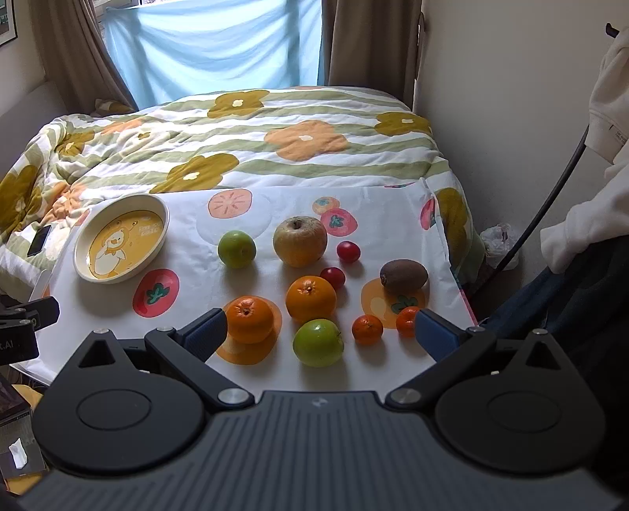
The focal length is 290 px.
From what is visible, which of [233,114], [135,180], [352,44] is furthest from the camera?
[352,44]

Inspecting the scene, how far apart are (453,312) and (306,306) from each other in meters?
0.17

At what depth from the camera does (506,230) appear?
79.3 cm

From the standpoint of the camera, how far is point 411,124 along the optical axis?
102.9 cm

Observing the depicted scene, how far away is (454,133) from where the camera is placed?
3.517 ft

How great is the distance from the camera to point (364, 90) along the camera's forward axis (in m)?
1.31

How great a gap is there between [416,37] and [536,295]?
4.503ft

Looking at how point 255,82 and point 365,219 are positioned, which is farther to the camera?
point 255,82

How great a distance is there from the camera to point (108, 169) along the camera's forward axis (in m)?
0.92

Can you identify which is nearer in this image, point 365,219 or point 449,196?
point 365,219

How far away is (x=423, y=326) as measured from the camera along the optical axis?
0.12m

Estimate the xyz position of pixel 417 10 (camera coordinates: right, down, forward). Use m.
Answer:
(0.479, -1.133, 1.017)

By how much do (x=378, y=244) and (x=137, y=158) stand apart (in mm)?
999

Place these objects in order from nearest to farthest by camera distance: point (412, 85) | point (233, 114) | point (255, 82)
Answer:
point (233, 114)
point (412, 85)
point (255, 82)

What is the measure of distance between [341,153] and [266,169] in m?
0.26

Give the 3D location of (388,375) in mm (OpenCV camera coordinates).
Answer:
(82, 152, 309)

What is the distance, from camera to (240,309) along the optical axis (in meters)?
0.32

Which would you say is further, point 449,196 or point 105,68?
point 105,68

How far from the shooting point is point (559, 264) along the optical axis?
26.1 centimetres

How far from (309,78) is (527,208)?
1364mm

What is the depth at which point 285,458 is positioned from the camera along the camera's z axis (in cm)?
4.0

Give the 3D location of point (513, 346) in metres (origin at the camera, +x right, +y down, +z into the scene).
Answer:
(0.064, 0.033, 0.076)

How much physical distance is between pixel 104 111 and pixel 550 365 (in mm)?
2043
